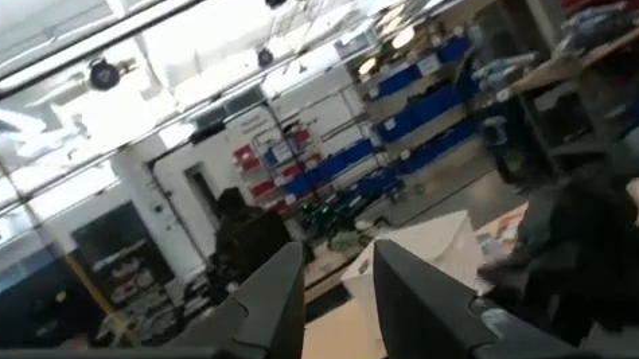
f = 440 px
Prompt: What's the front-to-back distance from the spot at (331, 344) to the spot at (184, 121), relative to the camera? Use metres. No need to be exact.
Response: 3.4

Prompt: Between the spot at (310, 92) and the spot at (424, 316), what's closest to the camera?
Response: spot at (424, 316)

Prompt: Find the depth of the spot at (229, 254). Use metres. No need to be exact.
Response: 2.6

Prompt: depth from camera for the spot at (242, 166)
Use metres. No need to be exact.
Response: 5.0

